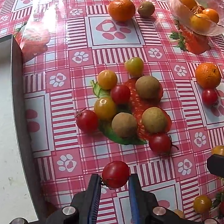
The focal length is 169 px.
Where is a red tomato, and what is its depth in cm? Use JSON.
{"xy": [115, 174], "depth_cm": 11.4}
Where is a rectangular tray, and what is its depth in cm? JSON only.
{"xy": [17, 80], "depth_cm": 14.6}
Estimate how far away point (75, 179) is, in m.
0.160
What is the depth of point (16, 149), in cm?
15.2
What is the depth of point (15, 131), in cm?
12.4
